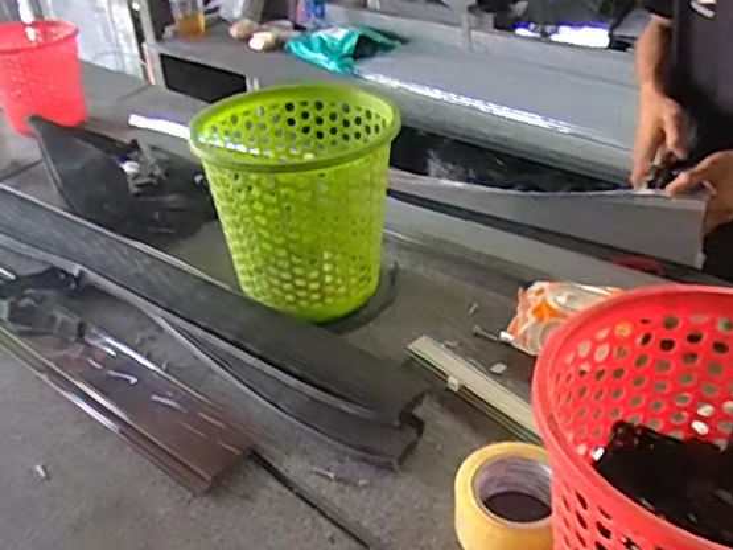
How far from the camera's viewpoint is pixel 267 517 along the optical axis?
708mm

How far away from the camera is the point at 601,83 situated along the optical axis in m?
2.00

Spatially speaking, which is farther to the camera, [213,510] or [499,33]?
[499,33]

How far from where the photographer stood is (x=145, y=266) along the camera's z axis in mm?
1035

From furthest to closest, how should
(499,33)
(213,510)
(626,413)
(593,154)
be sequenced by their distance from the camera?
(499,33) → (593,154) → (213,510) → (626,413)

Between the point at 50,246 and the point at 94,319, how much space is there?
0.19m

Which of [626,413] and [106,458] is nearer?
[626,413]

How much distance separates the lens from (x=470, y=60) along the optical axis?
2.08m

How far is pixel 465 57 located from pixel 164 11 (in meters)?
1.12

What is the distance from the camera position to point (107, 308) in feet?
3.24

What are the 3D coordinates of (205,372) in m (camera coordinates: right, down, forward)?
(-0.191, 0.115, 0.878)

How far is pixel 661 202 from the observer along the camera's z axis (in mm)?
965

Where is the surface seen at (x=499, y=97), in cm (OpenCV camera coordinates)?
(37.8, -50.4, 210.4)

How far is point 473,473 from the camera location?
0.68m

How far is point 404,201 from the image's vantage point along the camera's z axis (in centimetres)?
118.6

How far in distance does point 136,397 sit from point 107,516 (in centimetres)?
15.5

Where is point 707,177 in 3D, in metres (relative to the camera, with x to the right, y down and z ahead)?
(0.437, -0.124, 0.951)

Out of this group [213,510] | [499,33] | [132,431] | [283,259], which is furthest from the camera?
[499,33]

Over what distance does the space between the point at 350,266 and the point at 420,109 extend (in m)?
1.11

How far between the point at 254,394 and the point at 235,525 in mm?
161

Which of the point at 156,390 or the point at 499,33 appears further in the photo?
the point at 499,33

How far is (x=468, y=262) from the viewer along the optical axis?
1.09m

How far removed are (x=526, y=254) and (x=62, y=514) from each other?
708 mm
